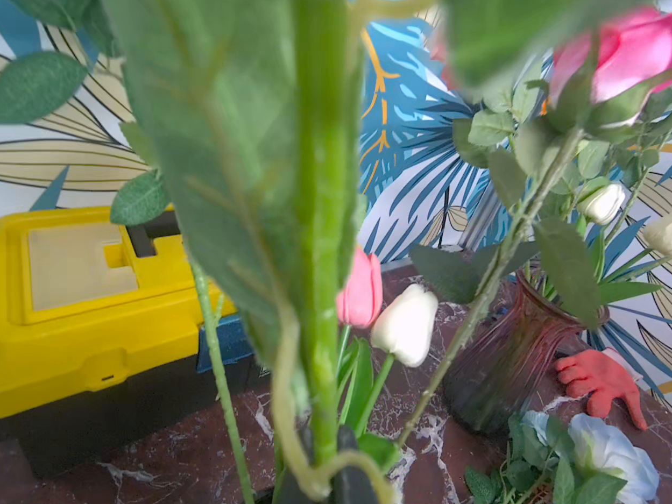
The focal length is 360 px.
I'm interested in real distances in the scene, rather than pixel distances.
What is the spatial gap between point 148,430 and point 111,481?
0.154ft

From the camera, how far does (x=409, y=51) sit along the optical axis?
510 millimetres

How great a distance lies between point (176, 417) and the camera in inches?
15.22

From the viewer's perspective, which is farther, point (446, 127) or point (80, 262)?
point (446, 127)

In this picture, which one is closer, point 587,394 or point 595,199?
point 595,199

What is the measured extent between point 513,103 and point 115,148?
38.6 centimetres

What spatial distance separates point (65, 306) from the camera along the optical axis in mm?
260

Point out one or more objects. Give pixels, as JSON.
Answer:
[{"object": "reddish glass vase", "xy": [508, 360]}]

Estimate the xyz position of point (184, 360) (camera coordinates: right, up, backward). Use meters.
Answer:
(-0.133, -0.088, -0.317)

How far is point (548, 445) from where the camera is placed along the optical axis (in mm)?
458

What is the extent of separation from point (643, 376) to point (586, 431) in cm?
42.2

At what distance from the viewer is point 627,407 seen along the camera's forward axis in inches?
24.59

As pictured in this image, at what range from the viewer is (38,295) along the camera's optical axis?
263mm

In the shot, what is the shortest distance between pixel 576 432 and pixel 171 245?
489mm

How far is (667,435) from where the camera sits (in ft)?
2.005

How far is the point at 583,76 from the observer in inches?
6.71

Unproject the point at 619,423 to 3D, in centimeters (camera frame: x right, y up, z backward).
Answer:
(44.8, -25.4, -60.1)

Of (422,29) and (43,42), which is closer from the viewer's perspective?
(43,42)
